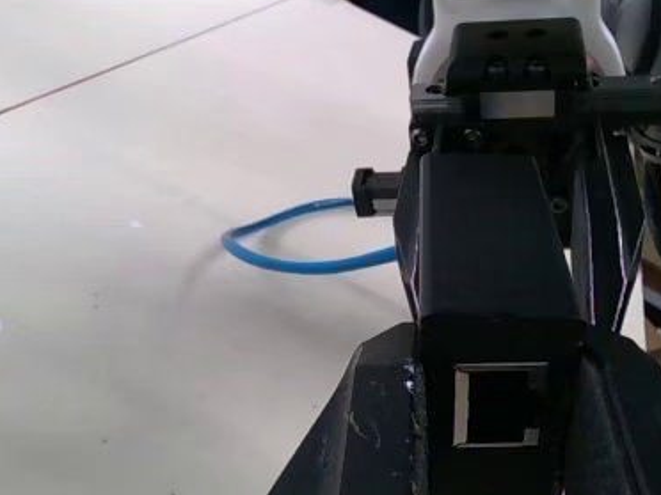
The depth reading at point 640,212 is 15 cm.
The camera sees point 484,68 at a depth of 16 cm.
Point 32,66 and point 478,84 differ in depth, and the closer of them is point 478,84.
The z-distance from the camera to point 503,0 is 17 cm.
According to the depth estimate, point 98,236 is 32 cm from the camera.
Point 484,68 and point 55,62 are 33 cm apart.
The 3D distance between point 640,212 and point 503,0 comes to 6 cm.
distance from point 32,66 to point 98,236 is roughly 15 cm
